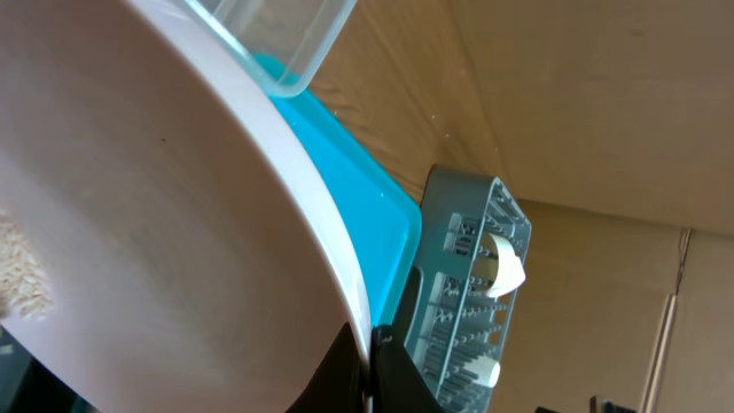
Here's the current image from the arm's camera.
Input: Point (663, 126) or point (518, 297), which one's closer?
Output: point (663, 126)
Input: Please determine whether point (405, 272) is closer to the camera than point (536, 162). Return a boolean.
Output: True
Input: Point (496, 78) and point (670, 44): which of them is farther from the lens?
Output: point (496, 78)
Input: Point (449, 185) — depth? [cm]
Output: 59.2
Input: Let me check the distance from point (449, 185) to point (536, 162). [cm]
Output: 45.1
